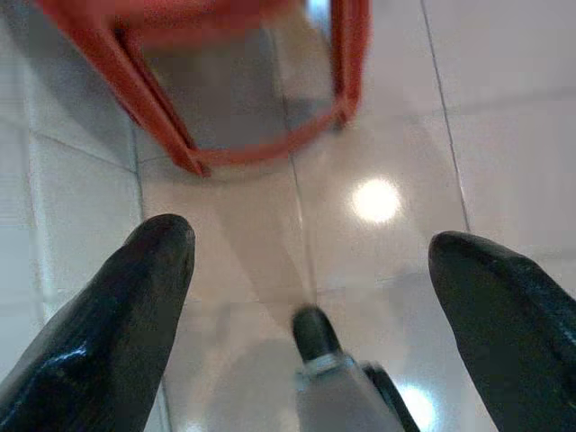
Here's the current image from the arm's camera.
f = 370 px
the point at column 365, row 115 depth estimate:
26.2 inches.
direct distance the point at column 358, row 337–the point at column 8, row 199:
21.0 inches.
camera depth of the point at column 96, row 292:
2.5 inches.
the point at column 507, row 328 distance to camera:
2.7 inches.
